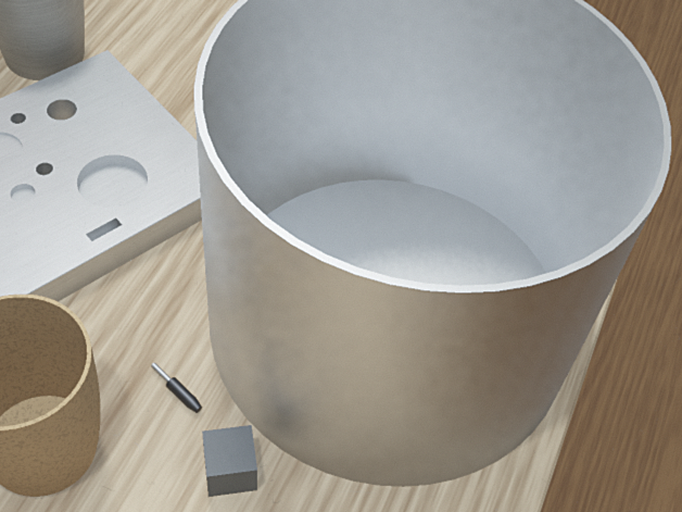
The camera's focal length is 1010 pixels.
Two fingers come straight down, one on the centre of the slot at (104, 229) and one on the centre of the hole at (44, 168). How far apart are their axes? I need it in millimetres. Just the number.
72
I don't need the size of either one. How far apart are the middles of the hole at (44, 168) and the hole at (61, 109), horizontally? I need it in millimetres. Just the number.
59
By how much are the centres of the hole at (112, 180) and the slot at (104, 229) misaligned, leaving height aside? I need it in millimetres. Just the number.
44
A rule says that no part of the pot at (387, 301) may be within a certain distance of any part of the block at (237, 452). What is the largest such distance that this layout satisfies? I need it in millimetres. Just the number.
10
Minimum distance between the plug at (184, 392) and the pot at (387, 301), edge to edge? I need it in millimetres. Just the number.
20
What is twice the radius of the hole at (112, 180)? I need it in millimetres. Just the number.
49
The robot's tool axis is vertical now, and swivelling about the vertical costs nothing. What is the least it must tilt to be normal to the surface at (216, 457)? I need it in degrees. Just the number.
0
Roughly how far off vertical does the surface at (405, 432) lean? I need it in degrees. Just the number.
0
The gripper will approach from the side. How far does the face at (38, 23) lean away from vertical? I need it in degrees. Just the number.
7
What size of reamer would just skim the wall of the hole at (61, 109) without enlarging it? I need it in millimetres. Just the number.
22
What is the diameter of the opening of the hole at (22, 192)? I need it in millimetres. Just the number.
17
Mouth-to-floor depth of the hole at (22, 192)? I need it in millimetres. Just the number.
5
